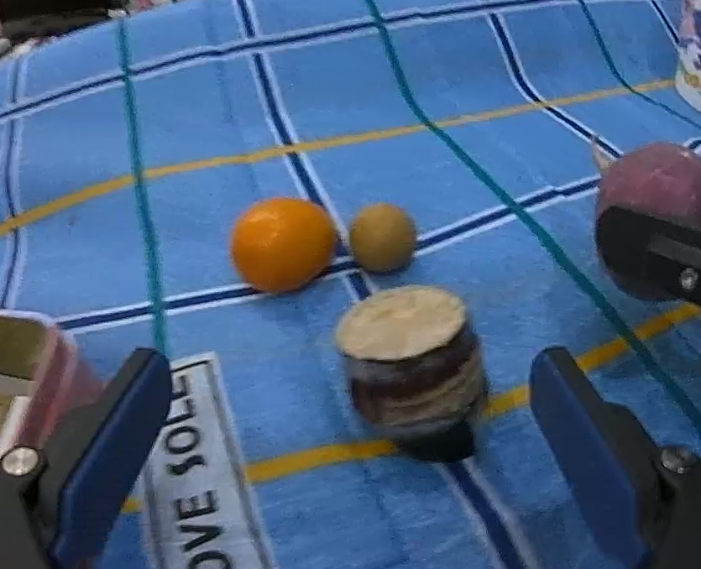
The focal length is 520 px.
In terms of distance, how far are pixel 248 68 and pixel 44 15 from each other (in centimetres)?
184.6

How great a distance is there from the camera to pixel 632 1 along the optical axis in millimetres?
303

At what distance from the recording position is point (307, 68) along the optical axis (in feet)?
0.901

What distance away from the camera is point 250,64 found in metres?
0.271

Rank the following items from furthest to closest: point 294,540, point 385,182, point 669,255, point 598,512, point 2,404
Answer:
1. point 385,182
2. point 2,404
3. point 294,540
4. point 669,255
5. point 598,512

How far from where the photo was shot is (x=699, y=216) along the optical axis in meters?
0.118

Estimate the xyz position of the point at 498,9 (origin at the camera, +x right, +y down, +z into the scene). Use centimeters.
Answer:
(9.7, -17.6, 28.8)

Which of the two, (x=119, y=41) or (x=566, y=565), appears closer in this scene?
(x=566, y=565)

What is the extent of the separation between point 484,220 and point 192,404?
139mm

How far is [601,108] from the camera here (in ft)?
0.894

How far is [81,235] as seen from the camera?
22.5 cm

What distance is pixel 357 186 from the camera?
0.233 metres

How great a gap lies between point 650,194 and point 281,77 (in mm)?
214

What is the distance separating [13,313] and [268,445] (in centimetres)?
8.9

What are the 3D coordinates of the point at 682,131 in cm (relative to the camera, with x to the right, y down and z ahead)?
(19.5, -8.3, 24.5)

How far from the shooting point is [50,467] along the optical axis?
7.3 centimetres

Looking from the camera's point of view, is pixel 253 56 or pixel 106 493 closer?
pixel 106 493

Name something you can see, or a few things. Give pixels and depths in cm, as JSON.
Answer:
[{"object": "cut brown chunk", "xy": [410, 369], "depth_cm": 12.8}, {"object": "small brownish fruit", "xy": [383, 237], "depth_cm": 19.0}]
